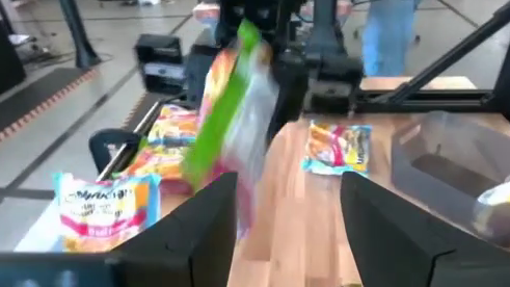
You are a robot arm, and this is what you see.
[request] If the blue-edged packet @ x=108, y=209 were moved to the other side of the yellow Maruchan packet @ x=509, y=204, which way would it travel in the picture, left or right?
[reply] right
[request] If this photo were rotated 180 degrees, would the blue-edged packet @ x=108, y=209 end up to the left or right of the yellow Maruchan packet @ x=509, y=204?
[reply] right
